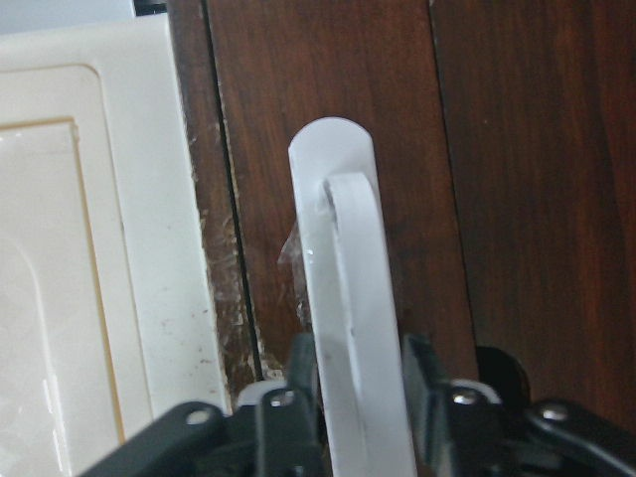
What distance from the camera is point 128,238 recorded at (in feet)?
0.55

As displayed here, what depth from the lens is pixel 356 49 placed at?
16.7 cm

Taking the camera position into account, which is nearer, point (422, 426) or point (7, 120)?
point (422, 426)

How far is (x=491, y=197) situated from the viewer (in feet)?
0.56

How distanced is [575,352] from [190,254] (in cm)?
14.9

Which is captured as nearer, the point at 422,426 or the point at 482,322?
the point at 422,426

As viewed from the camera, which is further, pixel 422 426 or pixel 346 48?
pixel 346 48

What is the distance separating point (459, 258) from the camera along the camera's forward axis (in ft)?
0.56

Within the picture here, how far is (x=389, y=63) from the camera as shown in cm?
16.8

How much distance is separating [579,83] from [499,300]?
3.41 inches

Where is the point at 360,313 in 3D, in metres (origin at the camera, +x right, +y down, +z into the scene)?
(0.010, 0.022, 0.133)

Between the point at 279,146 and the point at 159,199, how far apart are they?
0.155 feet

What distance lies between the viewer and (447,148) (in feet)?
0.56

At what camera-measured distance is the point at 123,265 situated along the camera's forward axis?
0.548ft

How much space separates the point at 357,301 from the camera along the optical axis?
0.13 meters

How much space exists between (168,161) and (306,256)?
0.06 meters

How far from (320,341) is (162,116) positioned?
97mm

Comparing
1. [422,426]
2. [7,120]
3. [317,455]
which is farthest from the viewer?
[7,120]

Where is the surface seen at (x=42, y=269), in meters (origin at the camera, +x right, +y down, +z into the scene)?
(-0.101, 0.012, 0.166)

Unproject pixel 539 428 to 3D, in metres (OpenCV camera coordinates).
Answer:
(0.045, 0.041, 0.098)

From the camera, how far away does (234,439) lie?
0.10 meters

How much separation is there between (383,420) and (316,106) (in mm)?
107

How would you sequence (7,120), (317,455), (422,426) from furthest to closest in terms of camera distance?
(7,120)
(422,426)
(317,455)
